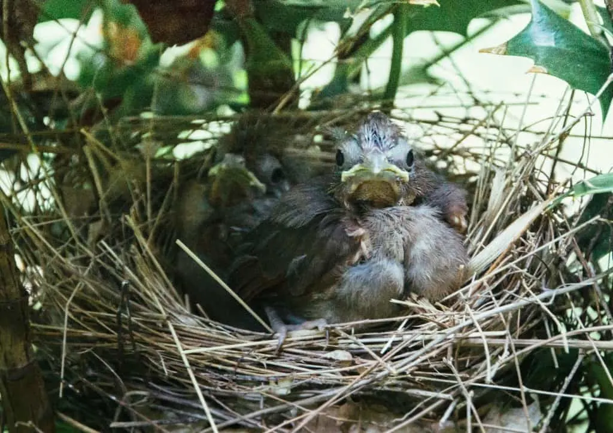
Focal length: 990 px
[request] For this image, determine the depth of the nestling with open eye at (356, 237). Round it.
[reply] about 21 centimeters
